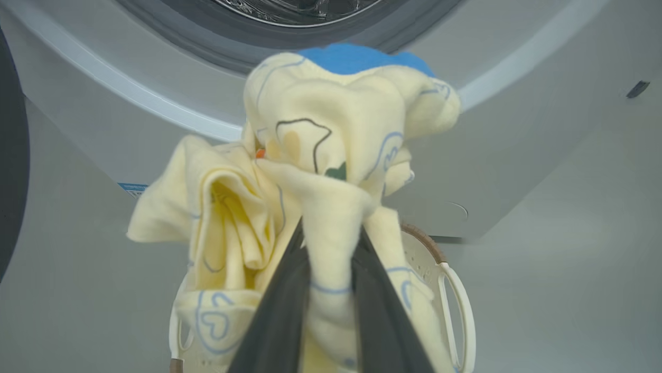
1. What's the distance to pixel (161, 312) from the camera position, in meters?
0.406 m.
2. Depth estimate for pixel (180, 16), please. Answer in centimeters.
21.3 cm.
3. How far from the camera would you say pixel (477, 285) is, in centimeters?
43.5 cm.
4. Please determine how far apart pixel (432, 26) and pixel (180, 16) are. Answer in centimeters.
20.9 cm.
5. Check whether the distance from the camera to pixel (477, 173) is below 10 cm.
No.
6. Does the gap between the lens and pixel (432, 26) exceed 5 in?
Yes.
